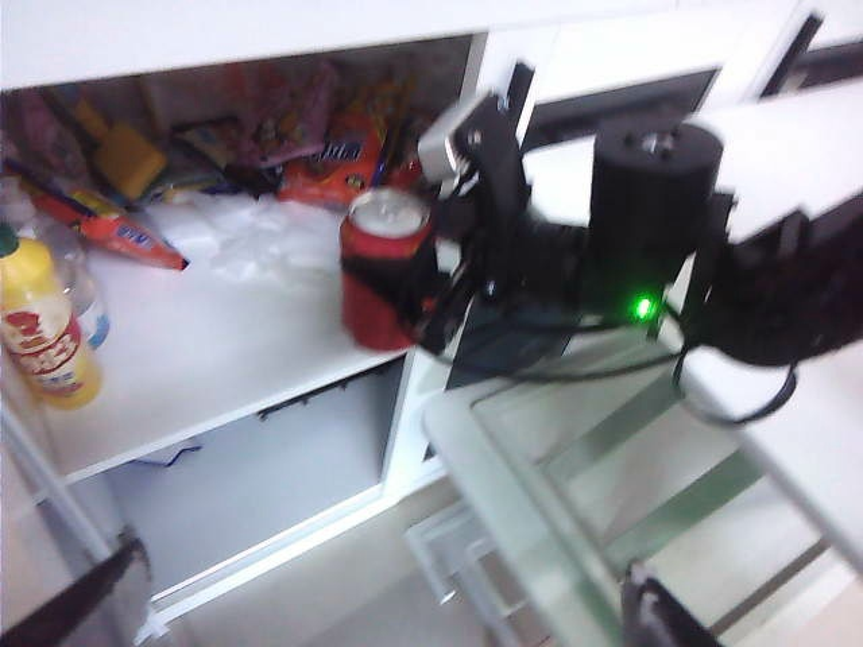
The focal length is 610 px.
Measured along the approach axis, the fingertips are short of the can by 30.9 cm.
